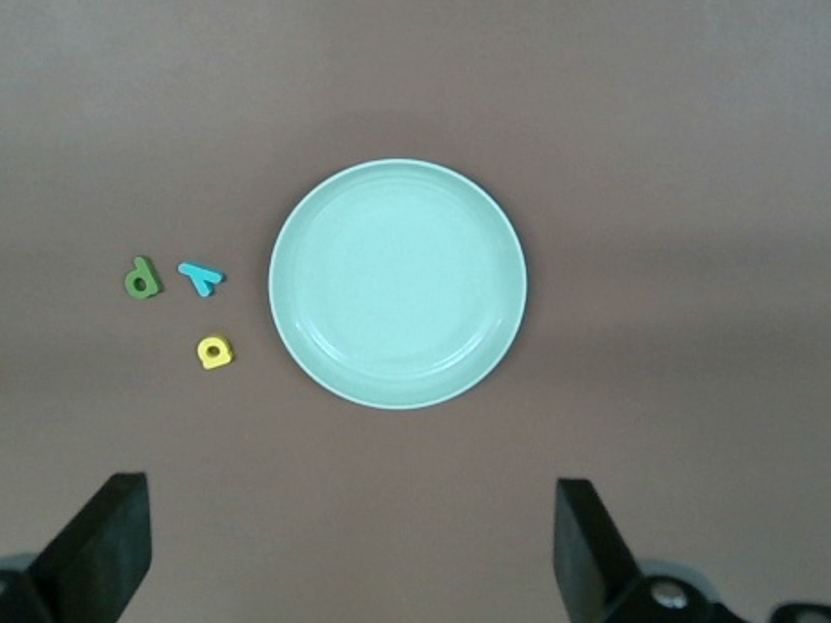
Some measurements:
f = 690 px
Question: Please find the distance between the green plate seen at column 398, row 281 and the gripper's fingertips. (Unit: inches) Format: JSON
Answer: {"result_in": 15.3}

